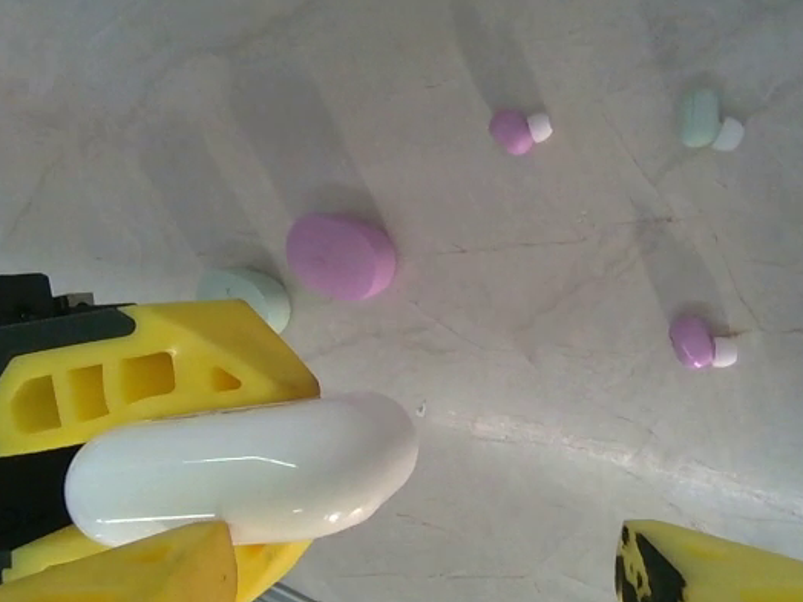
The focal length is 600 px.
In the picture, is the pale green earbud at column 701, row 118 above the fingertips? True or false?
true
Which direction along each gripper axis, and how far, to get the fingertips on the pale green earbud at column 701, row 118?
right: 4.2 in, up: 1.7 in, forward: 6.7 in
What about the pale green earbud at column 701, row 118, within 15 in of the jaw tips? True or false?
true
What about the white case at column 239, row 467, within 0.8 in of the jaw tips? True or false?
false
